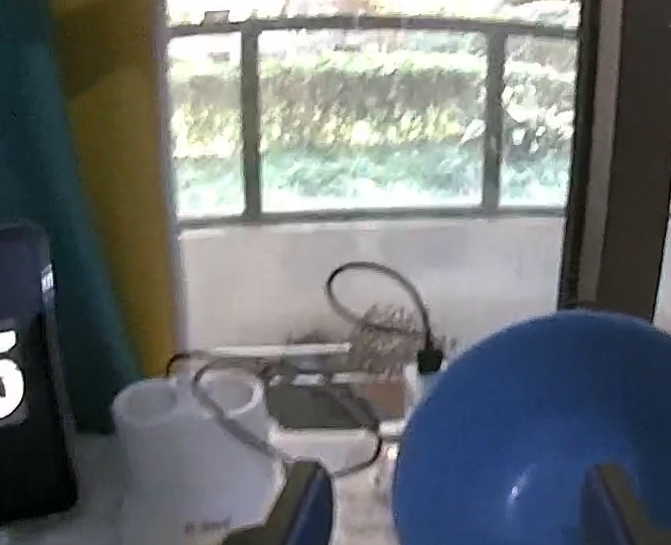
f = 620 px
Compare point column 53, row 280 with point column 619, row 306: which one is closer to the camera? point column 53, row 280
So how far is point column 16, row 147 from point column 53, row 280 in inches? approx. 3.3in
What's the z-distance of point column 59, row 250 from the camera in inches? approx. 13.7in
How much distance lies between point column 134, row 127 and point column 59, row 250, point to point in inches? approx. 3.4in
Checking: how far is point column 80, row 54 from my camera right now in inches? approx. 12.2in
Depth to point column 134, row 127, please. [inches] approx. 13.0in
